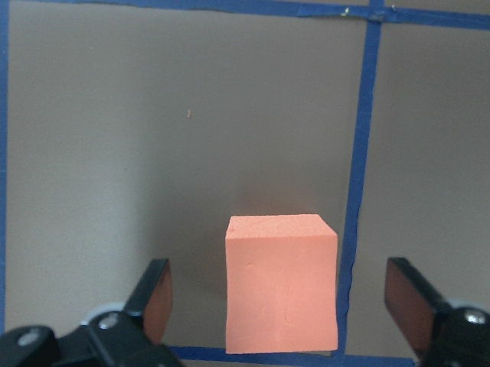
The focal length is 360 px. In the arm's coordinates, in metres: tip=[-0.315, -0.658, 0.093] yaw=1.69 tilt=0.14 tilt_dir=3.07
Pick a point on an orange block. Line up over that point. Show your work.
Orange block: at (281, 256)
Where the gripper would land: (273, 252)
Offset right in the image ≈ 0.005 m
Offset up in the image ≈ -0.003 m
Image right, in the arm's axes = (cos(yaw), sin(yaw)) = (cos(1.69), sin(1.69)) = (-0.119, 0.993)
Image up, in the arm's axes = (-sin(yaw), cos(yaw)) = (-0.993, -0.119)
Move = offset right · image right + offset up · image up = 0.005 · (-0.119, 0.993) + (-0.003) · (-0.993, -0.119) = (0.002, 0.005) m
New position = tip + move = (-0.315, -0.658) + (0.002, 0.005) = (-0.313, -0.653) m
Distance to move = √(0.002² + 0.005²) = 0.005 m
Lined up already (within 0.02 m)? 0.005 < 0.02, so yes
